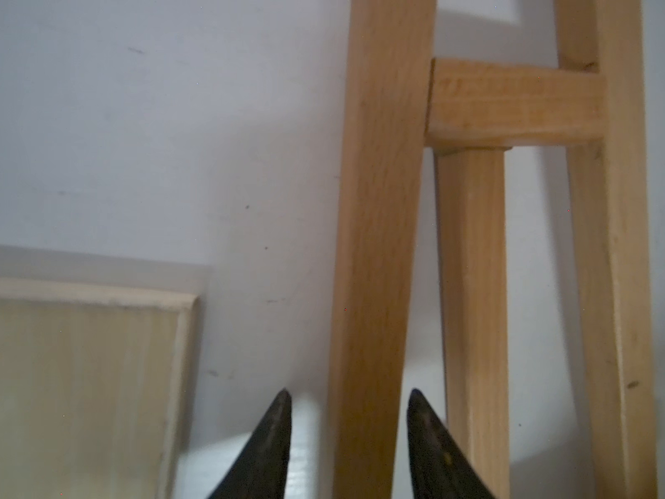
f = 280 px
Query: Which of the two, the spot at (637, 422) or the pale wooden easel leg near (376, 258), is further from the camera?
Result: The spot at (637, 422).
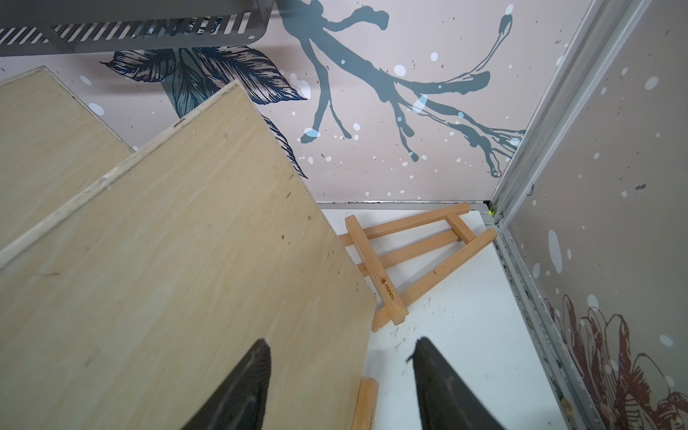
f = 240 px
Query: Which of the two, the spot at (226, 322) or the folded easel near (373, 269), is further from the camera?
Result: The folded easel near (373, 269).
